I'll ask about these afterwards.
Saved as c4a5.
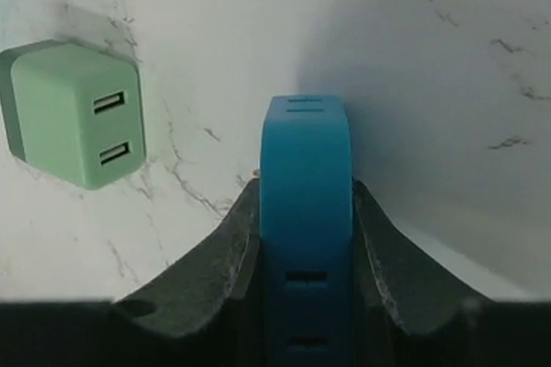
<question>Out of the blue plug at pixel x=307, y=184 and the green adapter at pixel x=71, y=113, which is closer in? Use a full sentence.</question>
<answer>In this photo, of the blue plug at pixel x=307, y=184 and the green adapter at pixel x=71, y=113, the one closer to the camera is the blue plug.</answer>
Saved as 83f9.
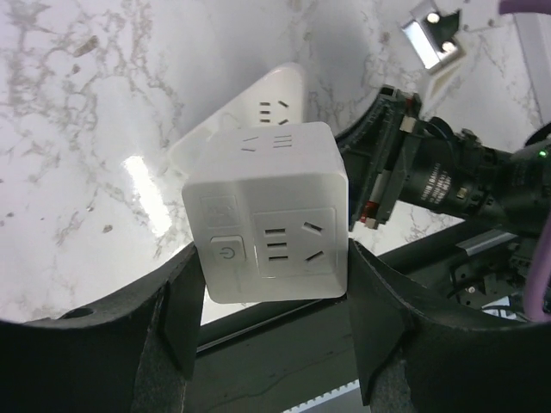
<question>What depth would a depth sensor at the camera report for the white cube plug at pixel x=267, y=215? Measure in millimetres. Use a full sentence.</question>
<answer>The estimated depth of the white cube plug at pixel x=267, y=215 from the camera is 123 millimeters.</answer>
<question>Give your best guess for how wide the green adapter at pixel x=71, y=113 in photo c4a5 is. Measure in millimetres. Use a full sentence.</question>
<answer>The physical width of the green adapter at pixel x=71, y=113 in photo c4a5 comes out to 48 millimeters.</answer>
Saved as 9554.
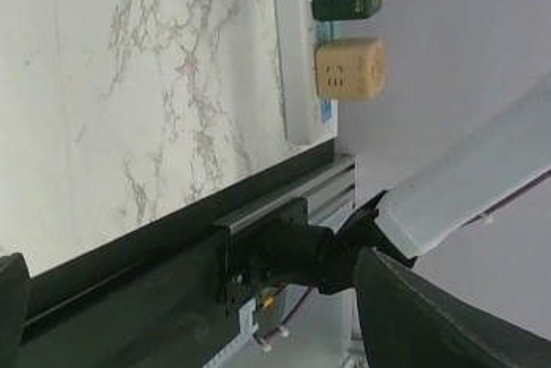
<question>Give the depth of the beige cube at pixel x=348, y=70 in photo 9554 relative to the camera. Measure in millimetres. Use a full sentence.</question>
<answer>The beige cube at pixel x=348, y=70 in photo 9554 appears at a camera distance of 642 millimeters.</answer>
